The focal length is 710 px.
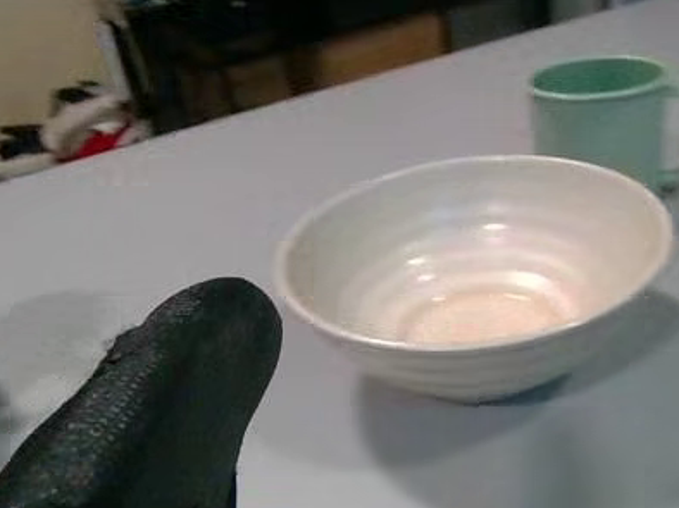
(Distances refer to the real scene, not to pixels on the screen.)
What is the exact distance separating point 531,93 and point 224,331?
33.2cm

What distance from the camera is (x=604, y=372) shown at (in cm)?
28.3

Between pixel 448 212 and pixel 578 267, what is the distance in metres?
0.07

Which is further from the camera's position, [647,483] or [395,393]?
[395,393]

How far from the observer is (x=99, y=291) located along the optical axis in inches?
17.49

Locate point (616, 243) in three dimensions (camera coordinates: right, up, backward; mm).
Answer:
(118, 4, -287)

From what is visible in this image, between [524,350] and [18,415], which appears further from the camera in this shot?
[18,415]

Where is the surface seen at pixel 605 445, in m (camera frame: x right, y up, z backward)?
(0.099, -0.072, -0.251)

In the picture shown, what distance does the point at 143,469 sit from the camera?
0.07m

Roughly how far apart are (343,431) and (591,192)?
151mm

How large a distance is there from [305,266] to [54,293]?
8.57 inches

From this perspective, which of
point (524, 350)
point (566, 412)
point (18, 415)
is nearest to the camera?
point (524, 350)

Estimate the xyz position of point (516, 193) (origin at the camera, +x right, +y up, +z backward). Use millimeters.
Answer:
(85, 29, -329)

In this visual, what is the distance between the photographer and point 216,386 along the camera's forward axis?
0.08 m

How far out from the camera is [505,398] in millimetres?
282

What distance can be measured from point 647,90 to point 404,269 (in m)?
0.16

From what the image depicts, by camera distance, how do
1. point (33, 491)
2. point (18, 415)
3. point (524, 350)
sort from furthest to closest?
point (18, 415) → point (524, 350) → point (33, 491)

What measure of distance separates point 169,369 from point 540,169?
0.909 ft

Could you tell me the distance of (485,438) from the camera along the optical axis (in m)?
0.27

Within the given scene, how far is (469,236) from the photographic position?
0.33 m

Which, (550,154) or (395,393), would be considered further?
(550,154)

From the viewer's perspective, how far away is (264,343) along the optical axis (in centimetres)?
9.6

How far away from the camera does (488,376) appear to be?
0.23 metres
